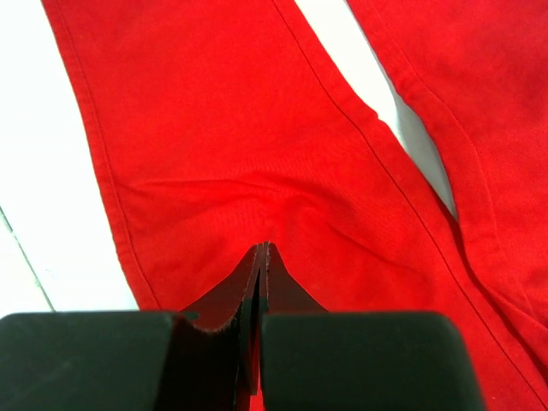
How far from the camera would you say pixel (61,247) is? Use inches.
10.6 in, roughly.

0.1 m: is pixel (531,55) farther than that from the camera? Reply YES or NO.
YES

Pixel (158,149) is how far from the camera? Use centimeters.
It's 26.1 cm away.

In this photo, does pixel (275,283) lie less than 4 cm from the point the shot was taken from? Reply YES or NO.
NO

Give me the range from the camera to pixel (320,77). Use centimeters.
I'd say 24.6 cm.

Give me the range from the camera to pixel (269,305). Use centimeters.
About 8.2 cm from the camera.

